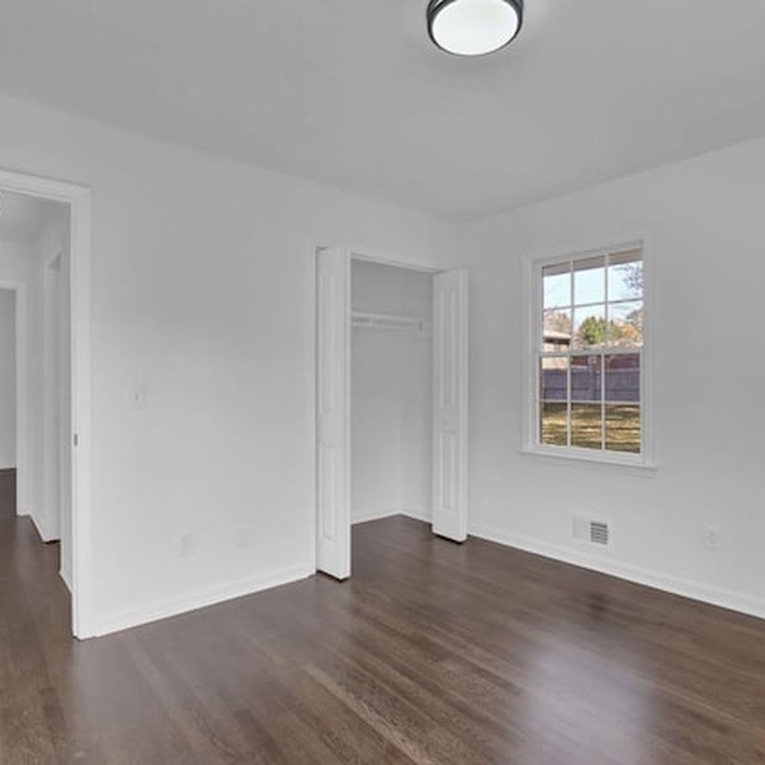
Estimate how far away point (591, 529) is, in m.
3.971
